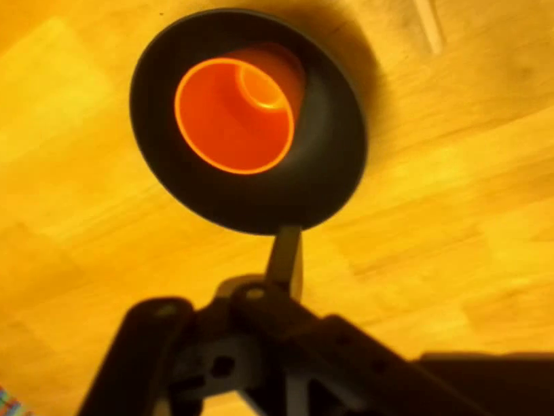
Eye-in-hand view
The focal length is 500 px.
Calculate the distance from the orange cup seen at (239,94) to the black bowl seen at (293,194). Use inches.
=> 4 in
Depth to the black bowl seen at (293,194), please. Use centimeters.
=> 42 cm
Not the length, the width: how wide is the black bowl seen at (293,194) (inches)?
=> 7 in
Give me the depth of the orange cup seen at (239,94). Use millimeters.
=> 385 mm
